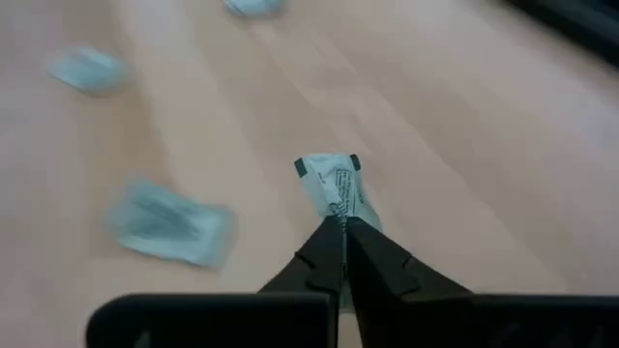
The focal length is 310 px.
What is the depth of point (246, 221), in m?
0.163
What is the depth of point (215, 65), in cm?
23.7
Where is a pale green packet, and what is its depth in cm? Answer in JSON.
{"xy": [170, 227], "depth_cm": 16.0}
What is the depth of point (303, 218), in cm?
16.5
